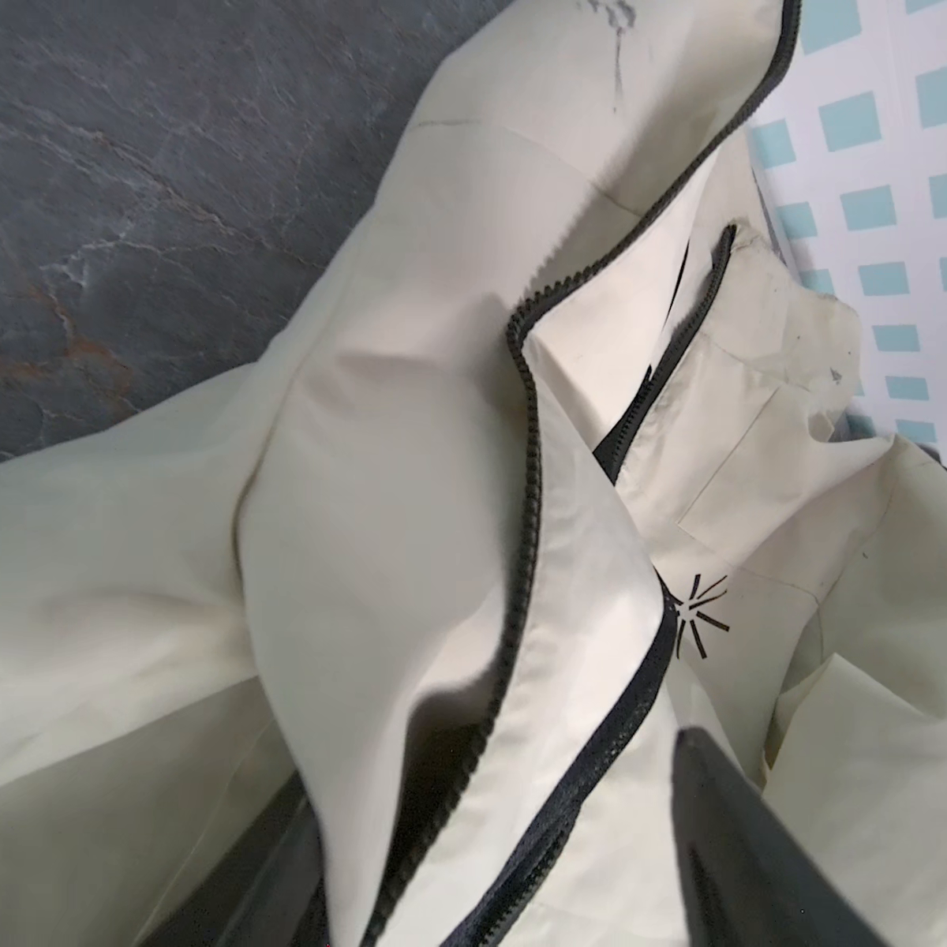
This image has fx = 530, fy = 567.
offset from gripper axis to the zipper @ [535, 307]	6 millimetres right, then 57 millimetres up.
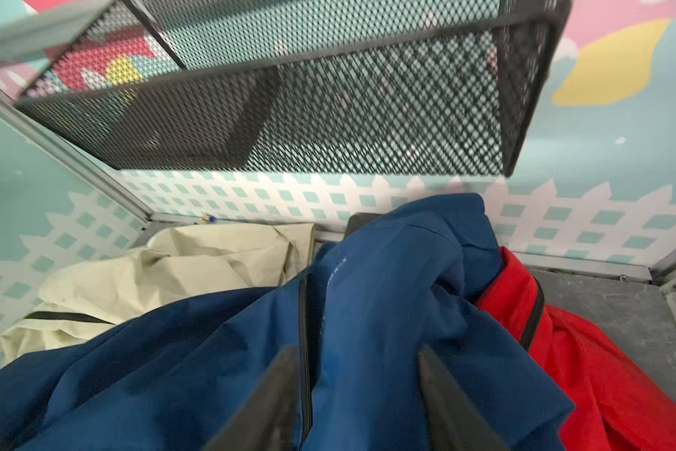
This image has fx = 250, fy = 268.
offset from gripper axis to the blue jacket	189 millimetres left, then 78 millimetres down.
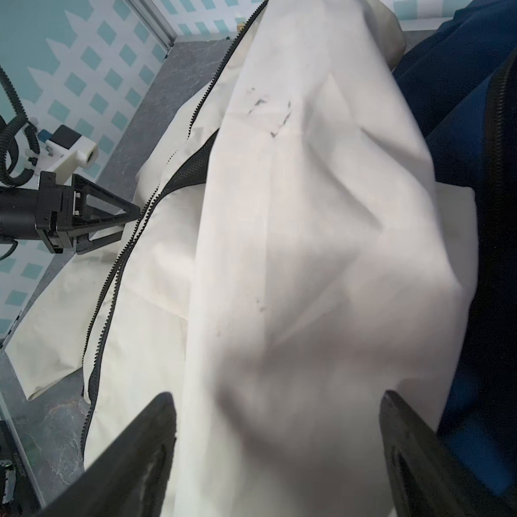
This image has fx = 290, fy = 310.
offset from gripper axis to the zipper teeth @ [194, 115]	117 millimetres left, then 65 millimetres up.
